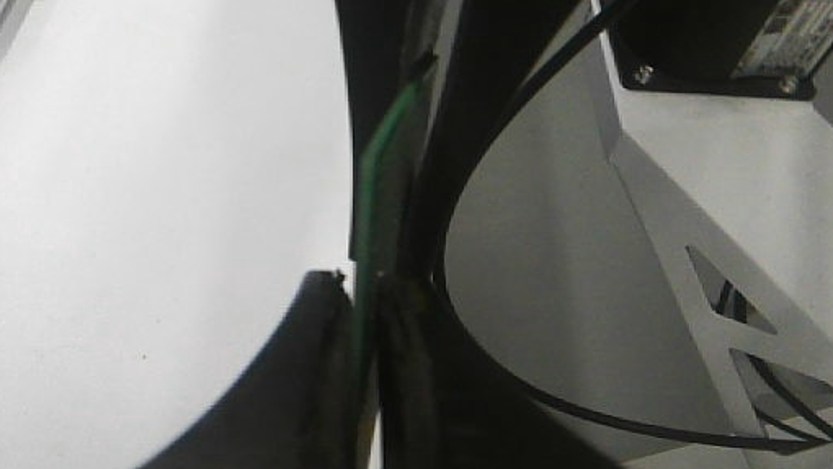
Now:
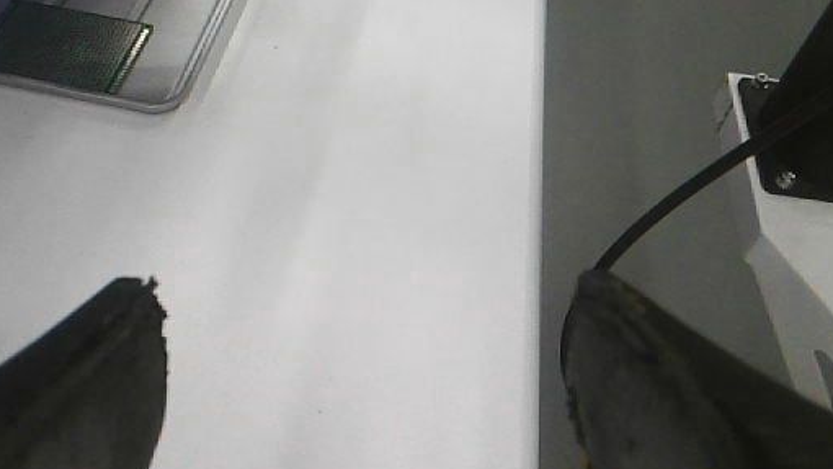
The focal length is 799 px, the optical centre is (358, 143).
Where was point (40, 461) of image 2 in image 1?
on the gripper
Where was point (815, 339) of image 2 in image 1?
[684, 233]
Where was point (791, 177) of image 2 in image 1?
[649, 71]
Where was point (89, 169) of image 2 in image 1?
out of view
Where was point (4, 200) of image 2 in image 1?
out of view
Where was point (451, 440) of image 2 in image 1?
hidden
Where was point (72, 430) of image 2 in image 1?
on the gripper
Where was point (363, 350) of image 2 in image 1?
[196, 286]
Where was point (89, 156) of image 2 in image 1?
out of view
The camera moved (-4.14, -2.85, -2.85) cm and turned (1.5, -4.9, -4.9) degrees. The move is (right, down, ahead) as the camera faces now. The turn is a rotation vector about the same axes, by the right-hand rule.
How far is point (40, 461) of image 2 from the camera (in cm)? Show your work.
In image 1: it moves with the camera, so can't triangulate
Depth by eye ≈ 7.6 cm
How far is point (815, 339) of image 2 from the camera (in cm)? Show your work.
In image 1: (684, 233)
Lens distortion: small
Without the rotation = (684, 233) rotated by (-1.5, 4.9, 4.9) degrees = (758, 290)
Disparity in x = 758 - 815 = -57 px
Pixels from centre = 758 - 358 = 400 px
Depth = (focal length · move right - pixels from centre · move ahead) / disparity = (799 · (-4.14) - 400 · (-2.85)) / (-57) = (-3307.86 - (-1140)) / (-57) = -2167.86 / (-57) = 38.0 cm
